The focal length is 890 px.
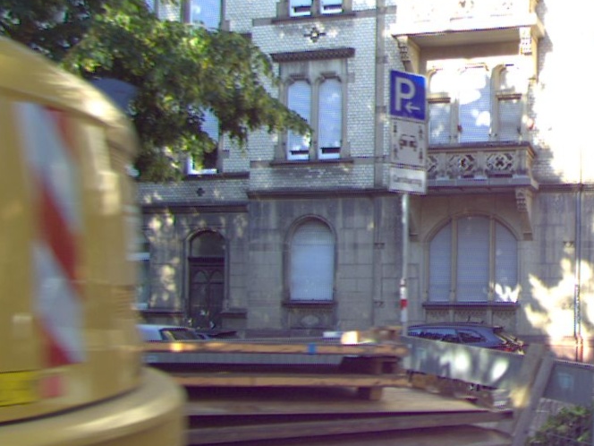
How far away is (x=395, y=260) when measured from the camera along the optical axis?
2279 cm

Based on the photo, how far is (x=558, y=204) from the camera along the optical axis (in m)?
21.0

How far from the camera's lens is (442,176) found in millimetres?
21183

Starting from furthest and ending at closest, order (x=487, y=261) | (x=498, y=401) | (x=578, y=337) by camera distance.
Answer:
1. (x=487, y=261)
2. (x=578, y=337)
3. (x=498, y=401)

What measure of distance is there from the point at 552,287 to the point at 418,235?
12.1 feet

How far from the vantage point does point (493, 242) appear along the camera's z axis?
855 inches

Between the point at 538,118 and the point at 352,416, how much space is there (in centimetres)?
1771

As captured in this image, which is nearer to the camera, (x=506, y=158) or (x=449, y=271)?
(x=506, y=158)

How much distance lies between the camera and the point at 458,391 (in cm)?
554

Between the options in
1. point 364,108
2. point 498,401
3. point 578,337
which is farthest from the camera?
point 364,108

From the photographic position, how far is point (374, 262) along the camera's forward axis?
2307cm

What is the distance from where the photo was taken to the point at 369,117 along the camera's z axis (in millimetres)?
23564

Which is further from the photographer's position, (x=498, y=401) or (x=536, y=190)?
(x=536, y=190)

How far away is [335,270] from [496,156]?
17.9 ft

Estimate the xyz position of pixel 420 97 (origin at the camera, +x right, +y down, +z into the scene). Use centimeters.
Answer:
(117, -113, 835)

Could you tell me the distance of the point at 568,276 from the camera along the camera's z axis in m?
20.7

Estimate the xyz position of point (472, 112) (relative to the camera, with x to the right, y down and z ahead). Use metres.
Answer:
(4.49, -2.71, 22.40)

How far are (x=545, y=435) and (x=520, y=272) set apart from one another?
14221 millimetres

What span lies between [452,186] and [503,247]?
1962 millimetres

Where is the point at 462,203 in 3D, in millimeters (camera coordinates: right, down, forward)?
(4155, -502, 22109)

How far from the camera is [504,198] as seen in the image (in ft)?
70.8

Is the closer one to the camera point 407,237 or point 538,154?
point 538,154

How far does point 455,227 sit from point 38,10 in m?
20.4
